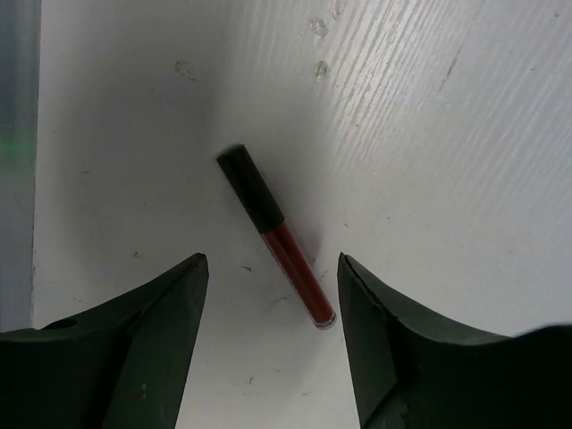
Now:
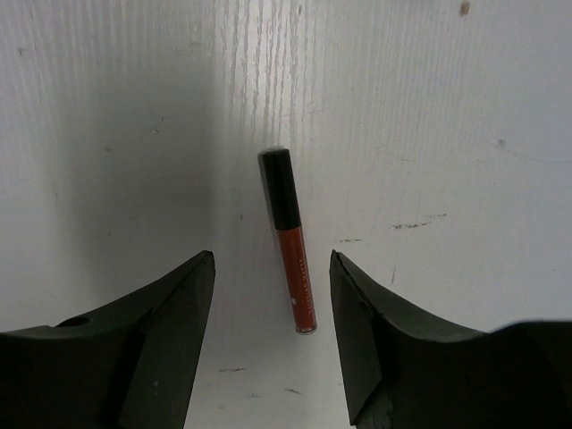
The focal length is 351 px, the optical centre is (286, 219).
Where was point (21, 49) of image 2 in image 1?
out of view
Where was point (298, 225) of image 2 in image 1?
moved
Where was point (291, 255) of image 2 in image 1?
moved
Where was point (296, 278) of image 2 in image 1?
moved
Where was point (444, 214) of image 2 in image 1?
out of view
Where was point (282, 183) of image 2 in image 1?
moved
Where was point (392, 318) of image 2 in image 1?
on the gripper
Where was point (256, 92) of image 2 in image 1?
out of view
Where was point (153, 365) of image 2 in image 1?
on the gripper
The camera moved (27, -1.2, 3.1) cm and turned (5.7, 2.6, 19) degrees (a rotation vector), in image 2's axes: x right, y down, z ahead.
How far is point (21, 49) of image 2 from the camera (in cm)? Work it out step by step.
Match in image 1: out of view, so can't triangulate
Depth ~ 13.9 cm
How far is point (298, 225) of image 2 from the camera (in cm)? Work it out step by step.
Match in image 1: it moved, so can't triangulate
Depth ~ 17.6 cm
